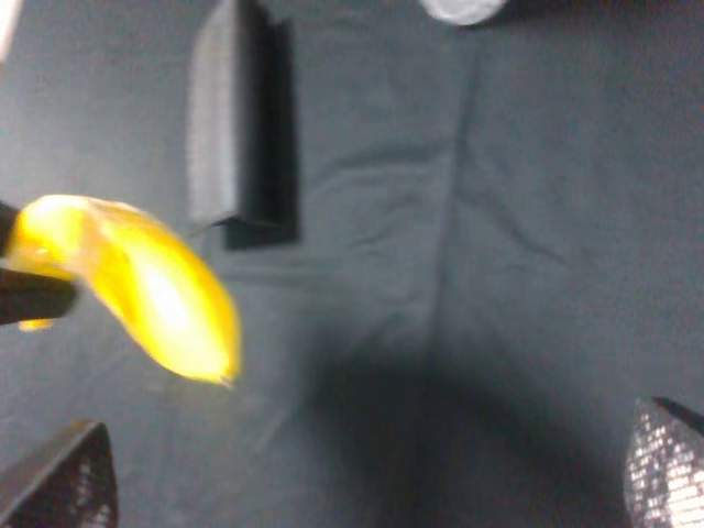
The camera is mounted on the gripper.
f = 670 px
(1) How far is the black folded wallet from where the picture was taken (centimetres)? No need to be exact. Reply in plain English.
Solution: Somewhere near 45 centimetres.
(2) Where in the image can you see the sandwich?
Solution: I can't spot any sandwich.
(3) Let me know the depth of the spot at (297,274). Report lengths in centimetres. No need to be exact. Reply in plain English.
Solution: It's roughly 43 centimetres from the lens.
